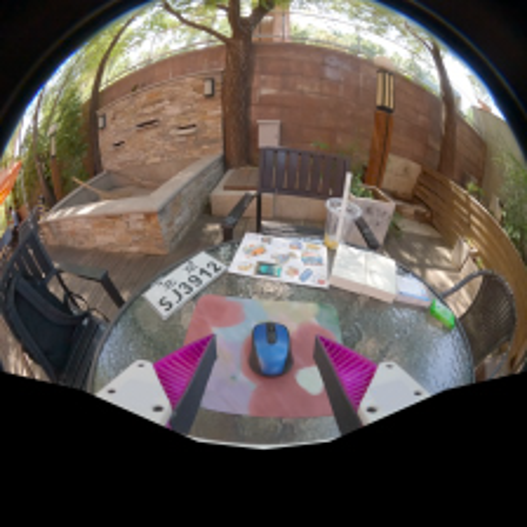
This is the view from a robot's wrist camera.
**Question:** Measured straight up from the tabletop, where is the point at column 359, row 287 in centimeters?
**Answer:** 1.6

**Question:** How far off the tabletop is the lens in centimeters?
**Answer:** 29.9

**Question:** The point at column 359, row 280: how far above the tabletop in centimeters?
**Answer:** 2.6

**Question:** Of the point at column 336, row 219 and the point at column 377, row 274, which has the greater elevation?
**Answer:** point at column 336, row 219

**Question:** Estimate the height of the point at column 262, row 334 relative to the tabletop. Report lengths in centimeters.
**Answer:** 2.9

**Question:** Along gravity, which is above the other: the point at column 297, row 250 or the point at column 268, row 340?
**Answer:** point at column 268, row 340

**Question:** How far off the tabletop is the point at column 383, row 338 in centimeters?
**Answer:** 0.0

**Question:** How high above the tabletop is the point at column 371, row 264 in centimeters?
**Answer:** 2.6

